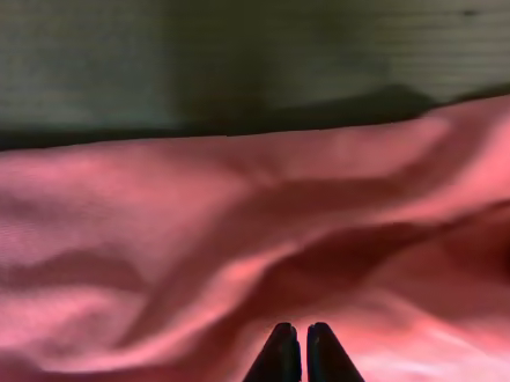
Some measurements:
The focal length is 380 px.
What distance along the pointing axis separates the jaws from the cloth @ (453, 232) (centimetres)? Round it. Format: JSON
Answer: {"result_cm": 6}
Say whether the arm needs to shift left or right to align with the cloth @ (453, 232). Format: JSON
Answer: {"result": "right"}
